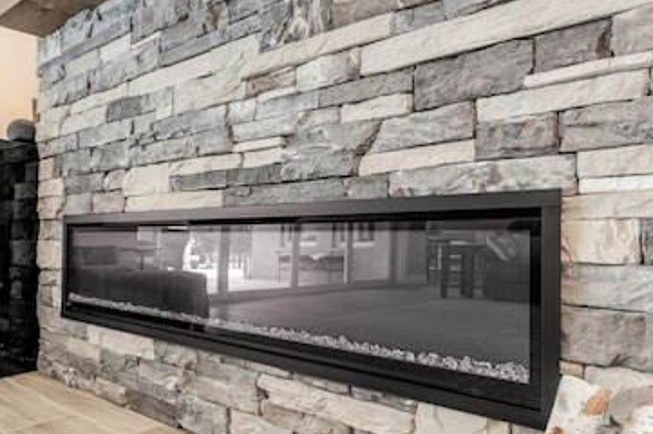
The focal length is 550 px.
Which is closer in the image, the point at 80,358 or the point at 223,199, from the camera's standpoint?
the point at 223,199

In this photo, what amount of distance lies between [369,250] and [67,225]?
1.54 meters

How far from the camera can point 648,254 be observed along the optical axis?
1008 millimetres

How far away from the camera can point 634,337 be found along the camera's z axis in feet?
3.33

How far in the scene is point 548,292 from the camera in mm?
1082

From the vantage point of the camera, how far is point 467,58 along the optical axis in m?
1.23

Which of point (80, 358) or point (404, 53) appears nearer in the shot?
point (404, 53)

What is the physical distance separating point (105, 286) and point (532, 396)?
165 centimetres

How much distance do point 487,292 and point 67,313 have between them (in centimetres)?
183

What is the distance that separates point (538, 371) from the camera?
1.09 m

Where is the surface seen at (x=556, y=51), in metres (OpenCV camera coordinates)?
(0.45, -0.32, 1.12)

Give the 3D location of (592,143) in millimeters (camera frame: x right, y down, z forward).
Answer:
(493, -135, 1068)

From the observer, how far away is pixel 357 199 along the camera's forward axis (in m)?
1.37

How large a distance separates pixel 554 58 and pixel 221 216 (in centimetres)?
100

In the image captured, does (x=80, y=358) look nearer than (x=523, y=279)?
No

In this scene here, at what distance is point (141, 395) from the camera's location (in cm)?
199

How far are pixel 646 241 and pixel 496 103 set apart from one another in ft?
1.28

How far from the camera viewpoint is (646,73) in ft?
3.37

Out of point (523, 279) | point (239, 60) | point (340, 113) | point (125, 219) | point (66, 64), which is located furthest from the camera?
point (66, 64)

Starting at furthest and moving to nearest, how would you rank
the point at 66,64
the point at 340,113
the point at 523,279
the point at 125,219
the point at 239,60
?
1. the point at 66,64
2. the point at 125,219
3. the point at 239,60
4. the point at 340,113
5. the point at 523,279

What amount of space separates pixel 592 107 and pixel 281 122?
80 centimetres

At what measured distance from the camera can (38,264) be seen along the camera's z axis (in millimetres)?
2566

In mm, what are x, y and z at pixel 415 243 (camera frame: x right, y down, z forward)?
(203, 63, 1299)
